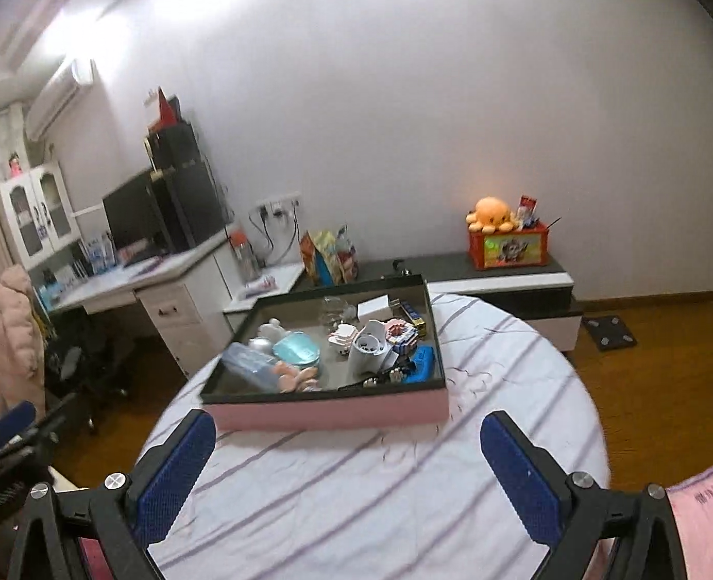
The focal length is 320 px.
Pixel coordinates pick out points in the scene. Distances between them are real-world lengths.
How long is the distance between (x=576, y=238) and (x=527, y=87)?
30.00 inches

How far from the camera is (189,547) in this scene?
7.85 inches

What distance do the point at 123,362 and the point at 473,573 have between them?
273.9 centimetres

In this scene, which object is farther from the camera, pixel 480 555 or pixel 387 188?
pixel 387 188

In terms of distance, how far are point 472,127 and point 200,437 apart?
144.0cm

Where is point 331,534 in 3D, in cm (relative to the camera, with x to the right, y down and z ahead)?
(-2.0, 20.6, 21.1)

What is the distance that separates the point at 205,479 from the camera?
10.90 inches

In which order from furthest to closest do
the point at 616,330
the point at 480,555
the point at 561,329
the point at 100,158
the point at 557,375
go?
the point at 100,158, the point at 616,330, the point at 561,329, the point at 557,375, the point at 480,555

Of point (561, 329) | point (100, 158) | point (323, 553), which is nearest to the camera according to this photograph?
point (323, 553)

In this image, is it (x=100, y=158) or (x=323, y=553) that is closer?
(x=323, y=553)

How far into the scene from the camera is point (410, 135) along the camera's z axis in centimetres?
124.7

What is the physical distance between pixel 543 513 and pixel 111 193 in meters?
2.065

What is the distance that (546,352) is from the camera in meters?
0.349

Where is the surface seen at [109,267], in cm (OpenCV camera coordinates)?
(-173.5, -21.4, 175.0)

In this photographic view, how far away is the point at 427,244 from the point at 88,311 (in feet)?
6.024

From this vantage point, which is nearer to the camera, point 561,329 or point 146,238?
point 561,329

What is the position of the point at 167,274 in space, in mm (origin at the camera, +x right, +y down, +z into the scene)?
(-745, -78, 1100)

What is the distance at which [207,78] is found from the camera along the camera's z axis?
119.3 cm

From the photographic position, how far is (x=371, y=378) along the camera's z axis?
14.80 inches

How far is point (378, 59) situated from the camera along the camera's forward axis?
109.9 centimetres

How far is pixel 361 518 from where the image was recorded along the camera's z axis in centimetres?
22.2

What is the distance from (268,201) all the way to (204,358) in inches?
31.63

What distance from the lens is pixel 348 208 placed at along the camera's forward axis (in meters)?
1.444
